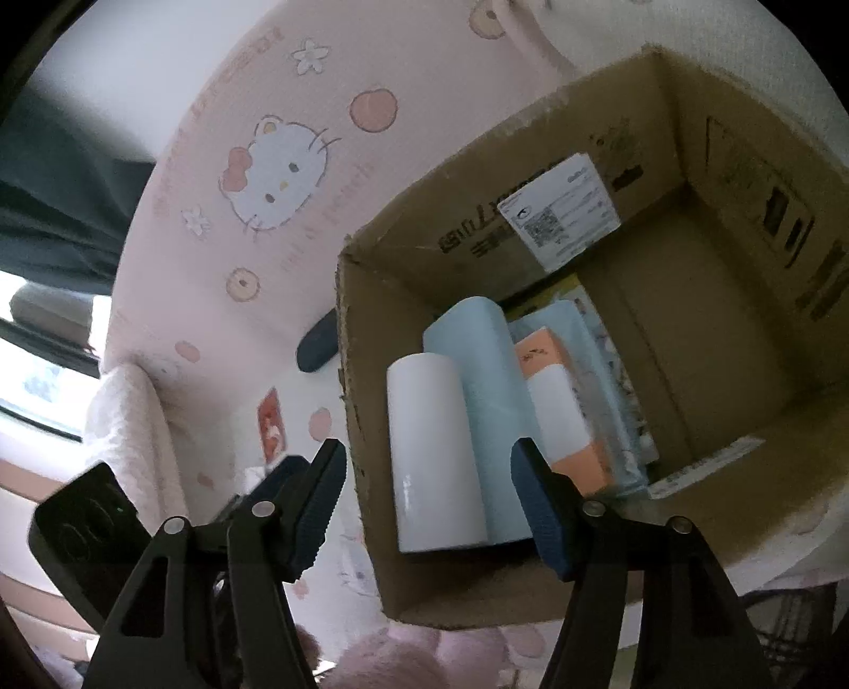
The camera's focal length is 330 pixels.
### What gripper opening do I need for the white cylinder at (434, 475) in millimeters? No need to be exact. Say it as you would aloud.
forty millimetres

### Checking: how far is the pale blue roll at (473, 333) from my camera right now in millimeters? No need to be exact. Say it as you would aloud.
two hundred four millimetres

